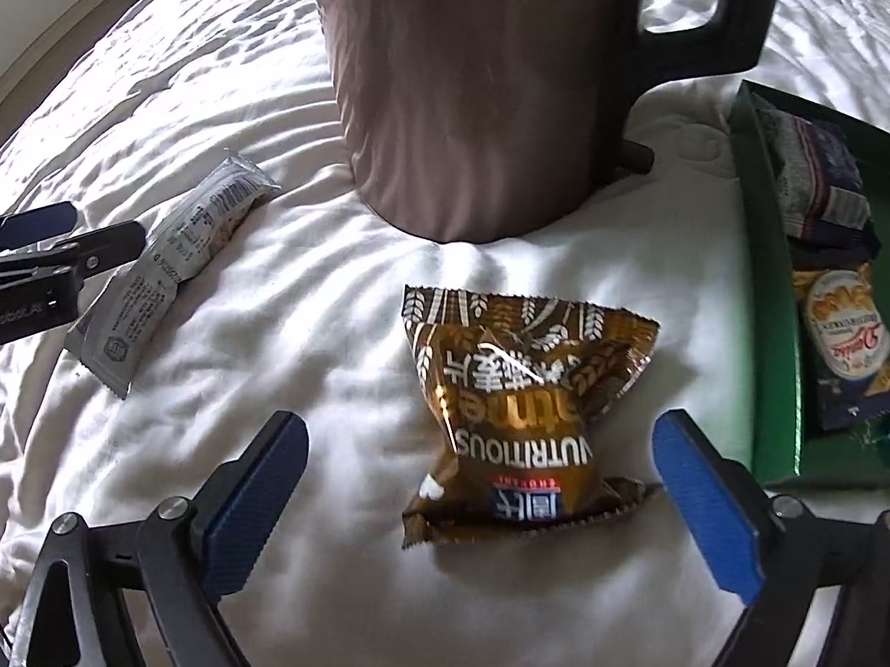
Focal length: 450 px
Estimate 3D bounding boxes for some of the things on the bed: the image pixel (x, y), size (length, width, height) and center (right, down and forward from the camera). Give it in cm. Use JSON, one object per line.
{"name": "brown snack packet", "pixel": [514, 386], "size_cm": [8.9, 8.7, 2.9], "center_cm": [2.9, 2.2, 14.3]}

